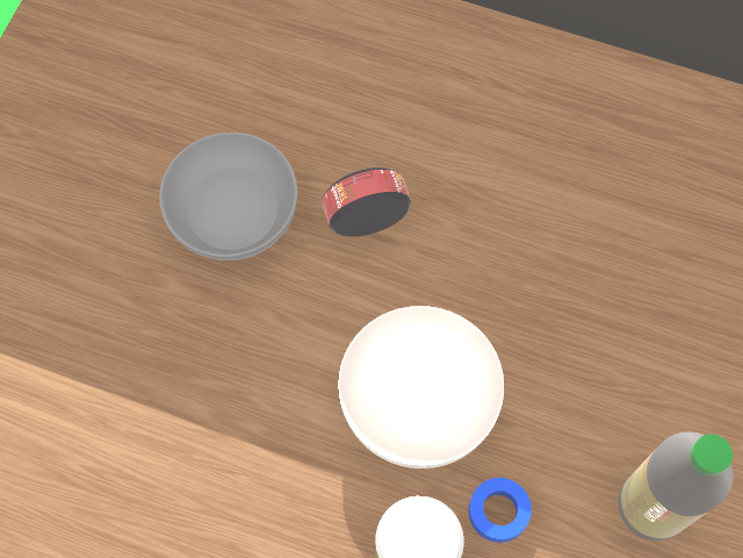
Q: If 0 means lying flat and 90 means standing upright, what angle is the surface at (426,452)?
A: 40°
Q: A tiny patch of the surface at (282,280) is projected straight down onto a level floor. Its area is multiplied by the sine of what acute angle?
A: 90°
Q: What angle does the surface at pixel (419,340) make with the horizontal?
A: 44°
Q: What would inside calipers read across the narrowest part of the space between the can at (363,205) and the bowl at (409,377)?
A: 4.2 in
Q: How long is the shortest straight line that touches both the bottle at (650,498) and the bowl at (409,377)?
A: 5.1 in
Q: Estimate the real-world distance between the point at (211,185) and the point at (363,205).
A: 7.2 in
